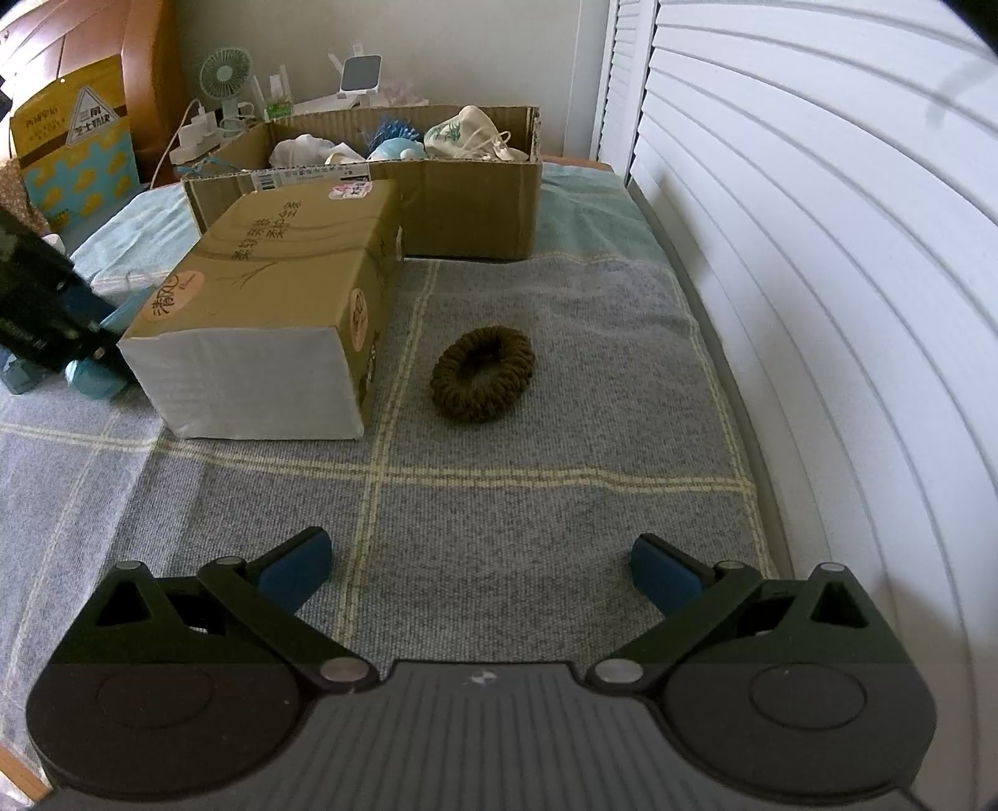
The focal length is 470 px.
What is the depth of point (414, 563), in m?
0.150
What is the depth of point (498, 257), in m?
0.264
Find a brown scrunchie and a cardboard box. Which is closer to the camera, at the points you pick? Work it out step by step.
Brown scrunchie: at (479, 378), depth ~ 19.1 cm
Cardboard box: at (261, 336), depth ~ 14.0 cm
Depths: 14.0 < 19.1
Closer: cardboard box
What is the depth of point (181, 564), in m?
0.143
